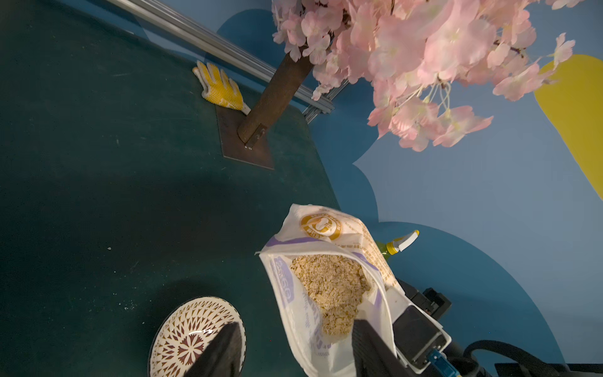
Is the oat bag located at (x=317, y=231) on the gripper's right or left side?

right

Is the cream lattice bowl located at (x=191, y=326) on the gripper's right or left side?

left

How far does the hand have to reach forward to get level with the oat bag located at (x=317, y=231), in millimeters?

about 91 millimeters

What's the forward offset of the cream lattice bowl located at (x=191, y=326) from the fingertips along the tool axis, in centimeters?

about 12.2 centimeters

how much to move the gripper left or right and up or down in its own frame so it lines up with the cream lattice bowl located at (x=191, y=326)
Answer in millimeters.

142 millimeters to the left; 178 millimeters down

